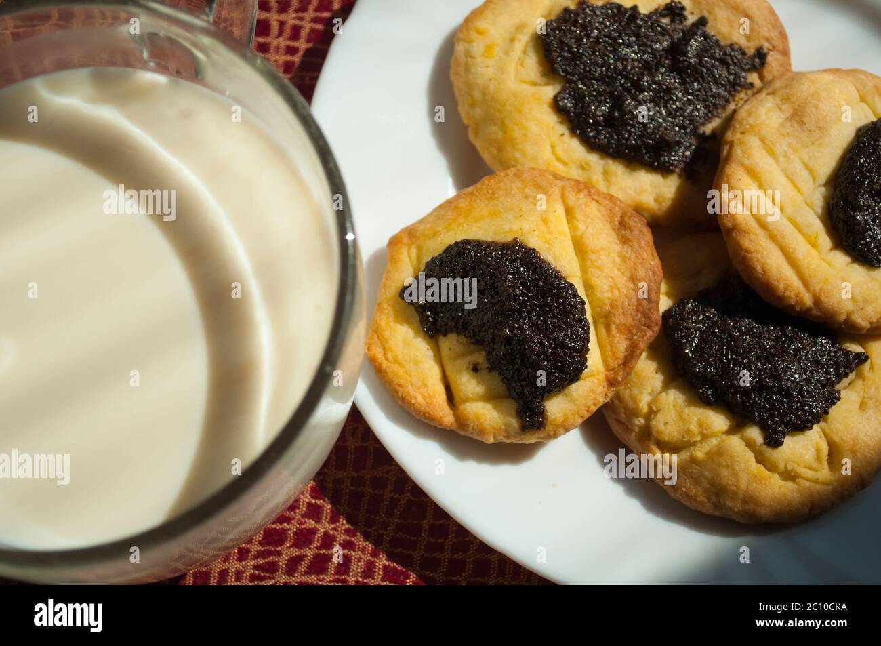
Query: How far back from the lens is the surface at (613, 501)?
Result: Approx. 30.8 centimeters
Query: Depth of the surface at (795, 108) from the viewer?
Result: Approx. 30.9 centimeters
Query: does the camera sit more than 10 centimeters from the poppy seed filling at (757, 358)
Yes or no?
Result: Yes
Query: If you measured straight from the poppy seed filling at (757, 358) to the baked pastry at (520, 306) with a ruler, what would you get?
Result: Approx. 5.9 centimeters
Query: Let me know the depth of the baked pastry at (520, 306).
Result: Approx. 29.4 centimeters
